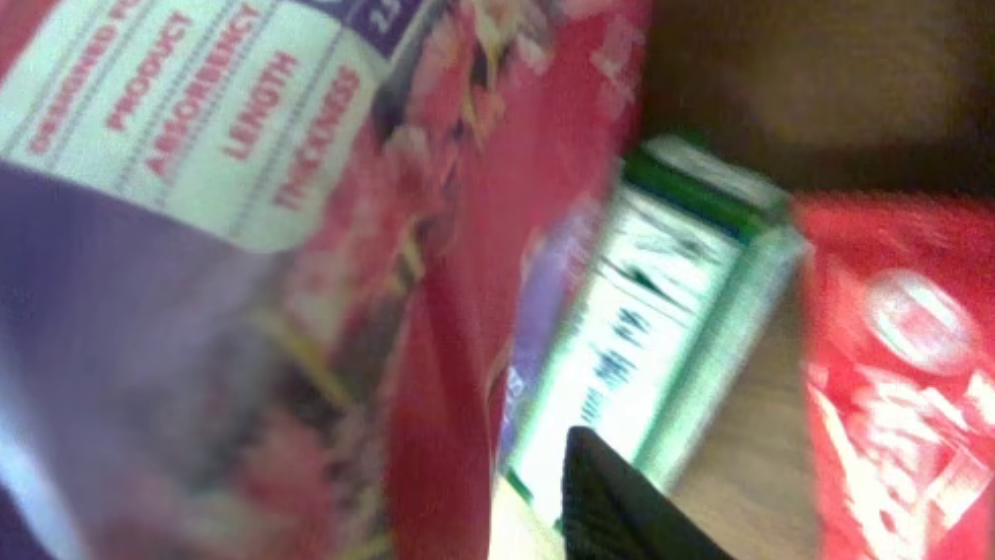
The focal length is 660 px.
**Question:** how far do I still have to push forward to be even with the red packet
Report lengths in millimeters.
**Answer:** approx. 27 mm

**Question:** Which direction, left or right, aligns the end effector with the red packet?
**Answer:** right

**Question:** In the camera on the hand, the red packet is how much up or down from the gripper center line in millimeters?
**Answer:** 3 mm up

